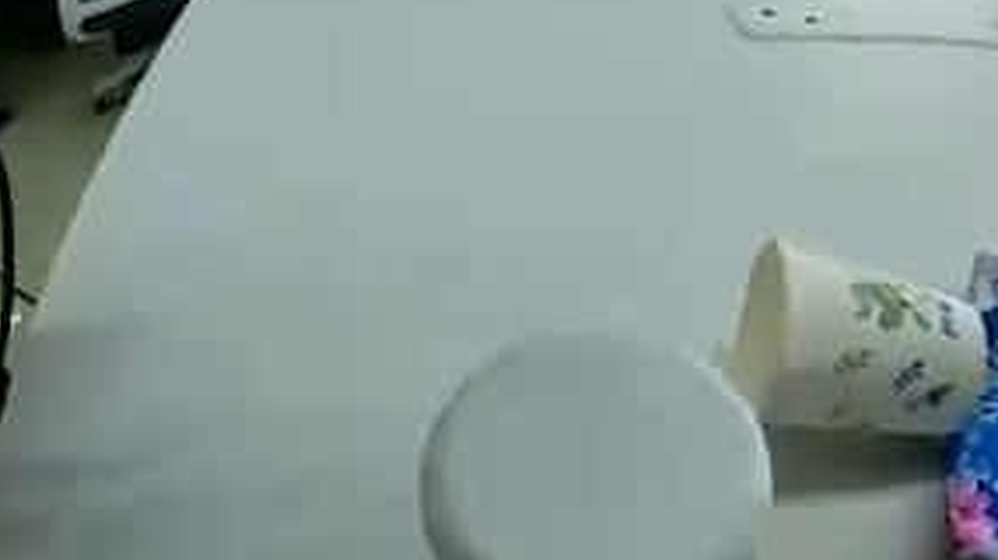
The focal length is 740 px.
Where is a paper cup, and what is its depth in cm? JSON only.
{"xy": [842, 348], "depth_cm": 22.7}
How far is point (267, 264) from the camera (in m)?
0.327
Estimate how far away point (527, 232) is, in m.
0.342
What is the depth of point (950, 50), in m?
0.498
